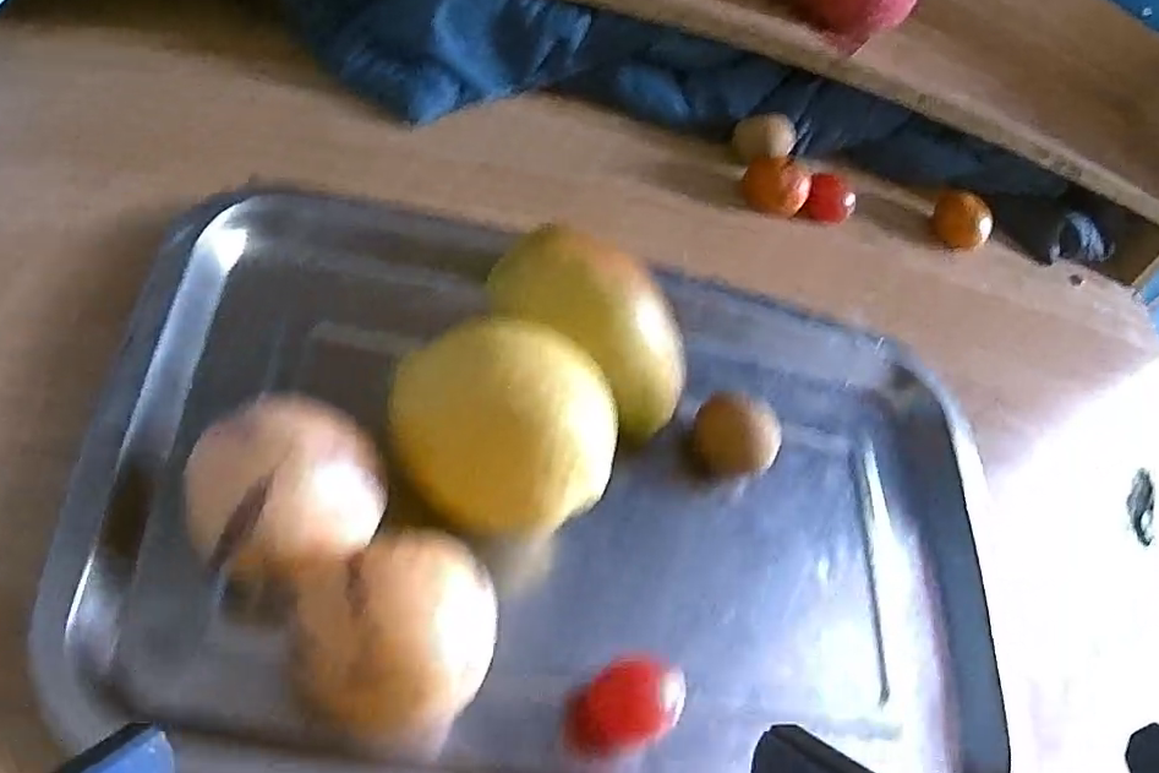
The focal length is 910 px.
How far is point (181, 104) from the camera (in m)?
0.34
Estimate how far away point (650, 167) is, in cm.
37.8
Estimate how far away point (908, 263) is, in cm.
39.3
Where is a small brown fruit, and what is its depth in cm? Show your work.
Location: (732, 434)
Edge pixels: (733, 391), (733, 482)
Span in pixels = 482 - 391 = 91 px
Actual span ≈ 3.0 cm
Distance = focal length × actual span / span in pixels = 910 × 3.0 / 91 = 30.0 cm
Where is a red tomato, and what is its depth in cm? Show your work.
Location: (623, 706)
Edge pixels: (570, 755), (673, 668)
Span in pixels = √((673 - 570)² + (755 - 668)²) = 135 px
Actual span ≈ 3.7 cm
Distance = focal length × actual span / span in pixels = 910 × 3.7 / 135 = 24.9 cm
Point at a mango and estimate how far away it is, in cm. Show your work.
Location: (596, 317)
Edge pixels: (518, 241), (679, 398)
Span in pixels = √((679 - 518)² + (398 - 241)²) = 225 px
Actual span ≈ 7.0 cm
Distance = focal length × actual span / span in pixels = 910 × 7.0 / 225 = 28.3 cm
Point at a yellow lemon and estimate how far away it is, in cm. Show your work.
Location: (503, 424)
Edge pixels: (412, 493), (595, 361)
Span in pixels = √((595 - 412)² + (493 - 361)²) = 226 px
Actual span ≈ 6.2 cm
Distance = focal length × actual span / span in pixels = 910 × 6.2 / 226 = 25.0 cm
